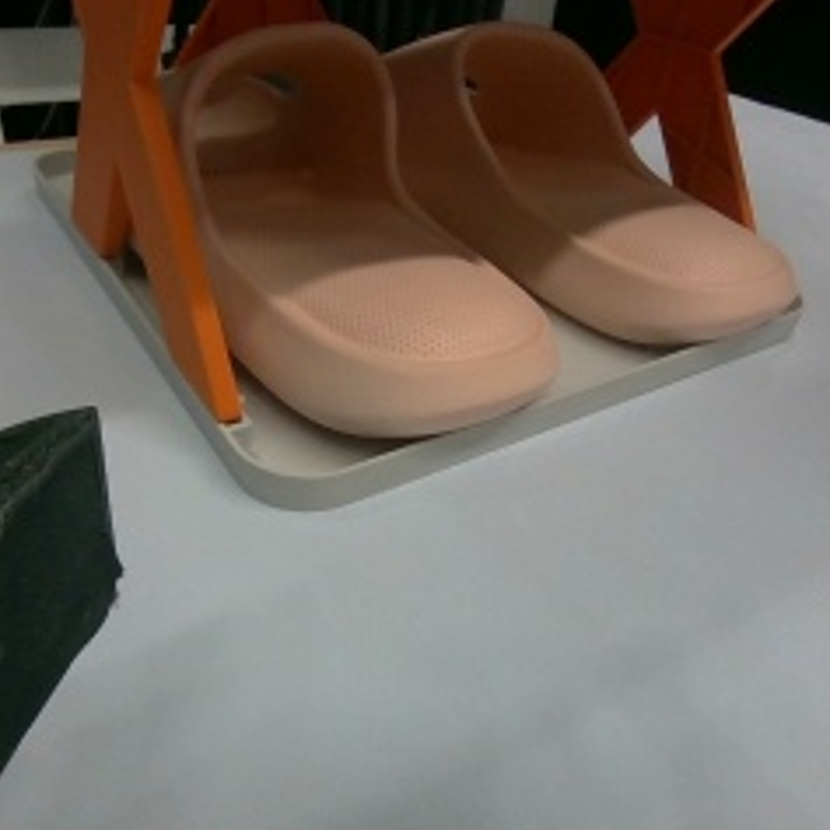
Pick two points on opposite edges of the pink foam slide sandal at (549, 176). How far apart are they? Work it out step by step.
Actual span ≈ 16.0 cm
Opposite edges: (417, 42), (706, 337)
Span in the image = √((706 - 417)² + (337 - 42)²) = 413 px
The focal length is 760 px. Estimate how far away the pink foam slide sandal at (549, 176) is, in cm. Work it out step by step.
Distance = focal length · actual span / span in the image = 760 · 16.0 / 413 = 29.4 cm
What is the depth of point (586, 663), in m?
0.17
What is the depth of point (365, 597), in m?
0.18
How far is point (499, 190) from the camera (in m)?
0.29
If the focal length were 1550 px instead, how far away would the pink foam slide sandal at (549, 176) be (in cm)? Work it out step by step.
Distance = focal length · actual span / span in the image = 1550 · 16.0 / 413 = 60.0 cm
